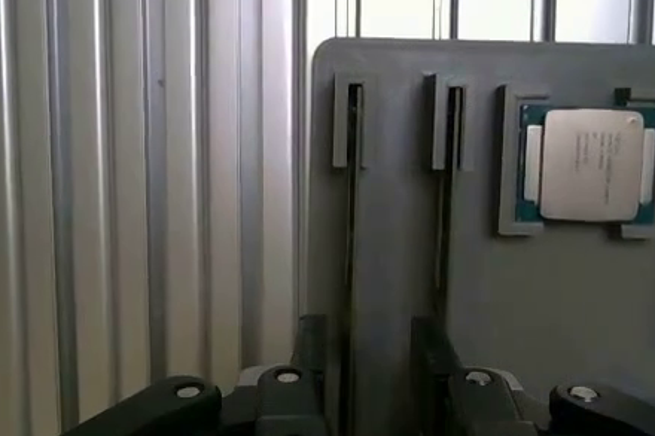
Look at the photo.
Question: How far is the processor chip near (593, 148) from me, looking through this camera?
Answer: About 21.9 cm.

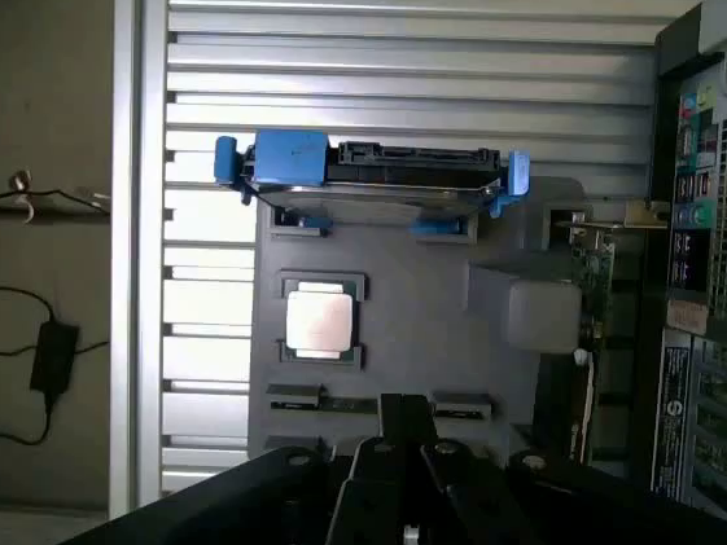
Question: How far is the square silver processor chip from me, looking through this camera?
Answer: About 32.9 cm.

